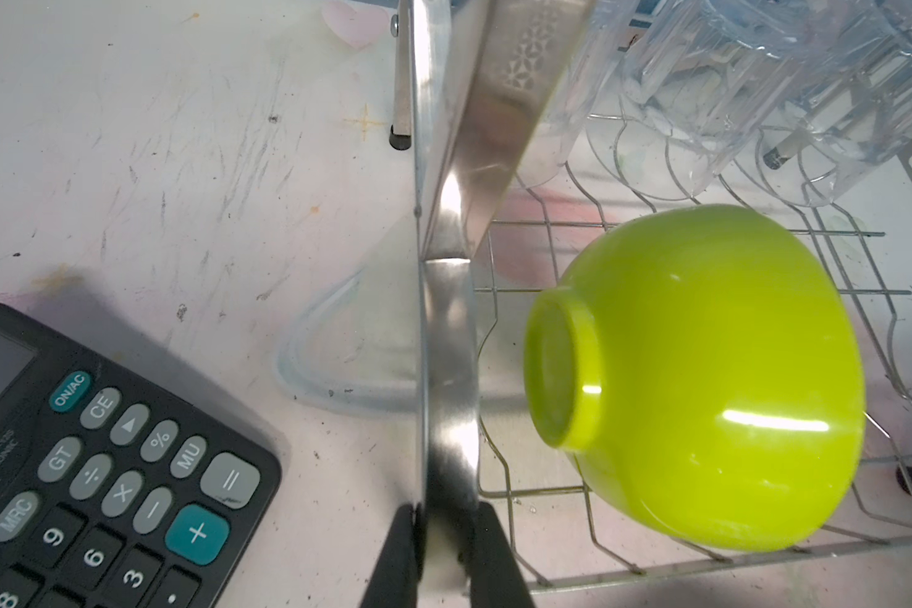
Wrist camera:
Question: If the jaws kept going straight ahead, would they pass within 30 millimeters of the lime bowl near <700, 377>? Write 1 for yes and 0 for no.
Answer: 0

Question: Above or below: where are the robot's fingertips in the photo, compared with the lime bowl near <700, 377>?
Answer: The robot's fingertips appear below the lime bowl near <700, 377> in the photo.

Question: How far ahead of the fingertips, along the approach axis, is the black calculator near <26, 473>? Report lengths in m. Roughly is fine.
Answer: 0.06 meters.

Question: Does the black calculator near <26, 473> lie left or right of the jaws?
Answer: Left.

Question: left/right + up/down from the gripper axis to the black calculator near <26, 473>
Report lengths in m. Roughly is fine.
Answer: Go 0.17 meters to the left and 0.05 meters down.

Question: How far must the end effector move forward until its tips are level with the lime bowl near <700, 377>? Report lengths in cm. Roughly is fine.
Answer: 1 centimeter.

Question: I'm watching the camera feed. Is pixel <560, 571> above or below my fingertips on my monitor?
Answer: In the image, pixel <560, 571> is below the fingertips.

